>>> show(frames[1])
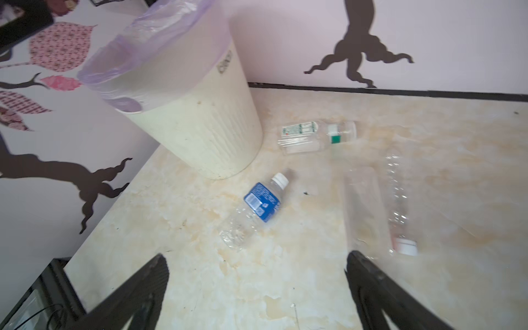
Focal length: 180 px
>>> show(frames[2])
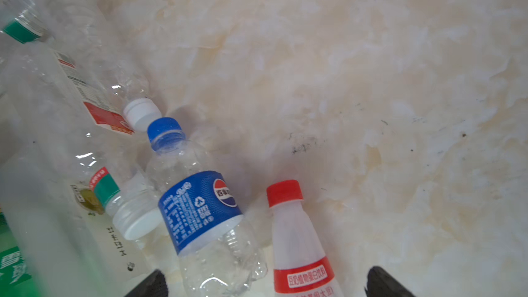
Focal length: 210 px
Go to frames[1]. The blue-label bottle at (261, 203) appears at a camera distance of 34.0 centimetres.
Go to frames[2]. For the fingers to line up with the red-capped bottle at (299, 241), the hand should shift 2.7 centimetres to the right.
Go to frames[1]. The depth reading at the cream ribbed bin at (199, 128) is 32.9 centimetres.
